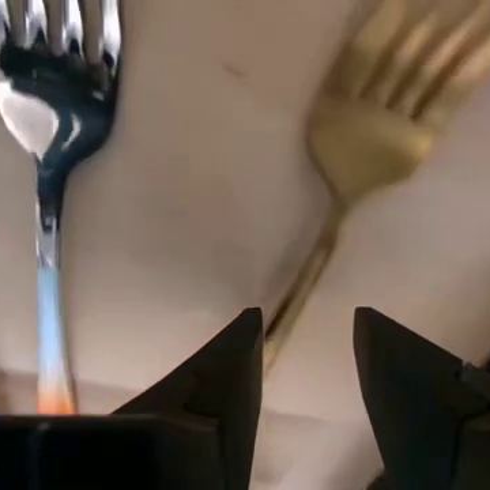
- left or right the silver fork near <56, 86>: Left
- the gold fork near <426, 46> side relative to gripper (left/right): Right
